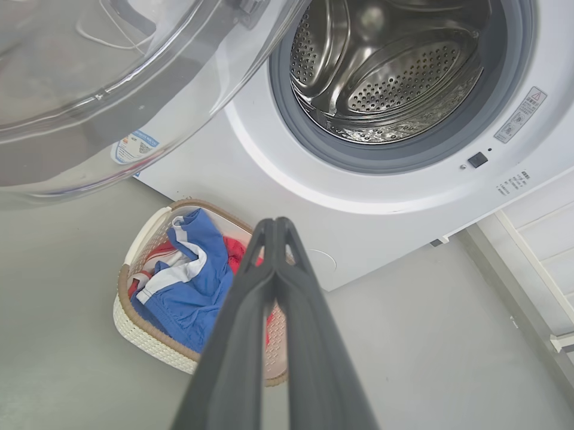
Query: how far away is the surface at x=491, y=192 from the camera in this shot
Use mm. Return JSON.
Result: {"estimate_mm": 477}
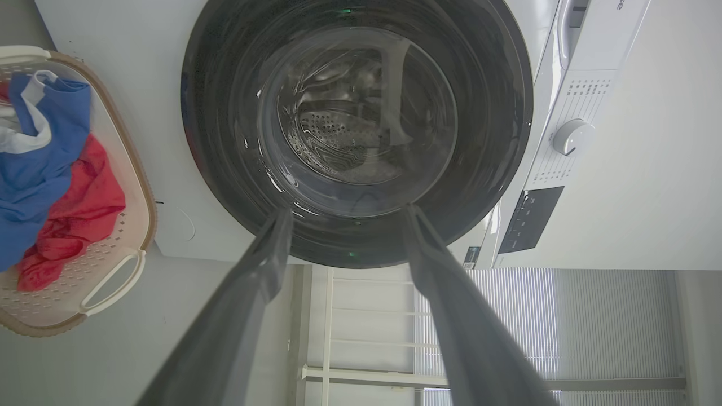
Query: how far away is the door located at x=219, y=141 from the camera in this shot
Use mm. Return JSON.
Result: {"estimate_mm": 411}
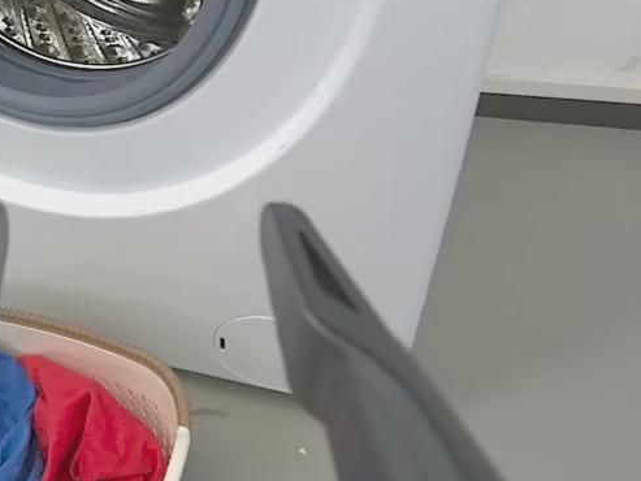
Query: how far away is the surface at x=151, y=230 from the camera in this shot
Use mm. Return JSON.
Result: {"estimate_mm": 532}
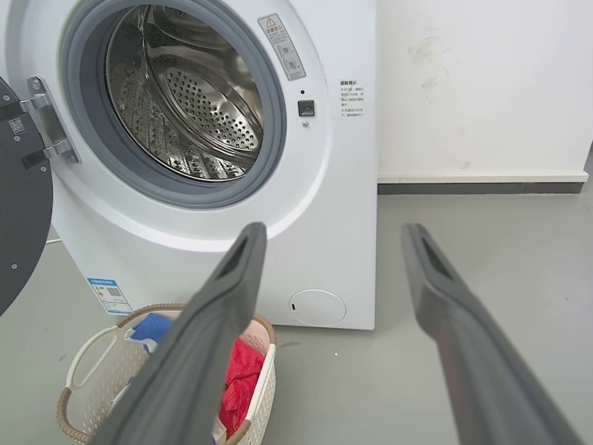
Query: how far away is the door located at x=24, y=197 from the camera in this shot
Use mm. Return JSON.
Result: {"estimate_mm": 537}
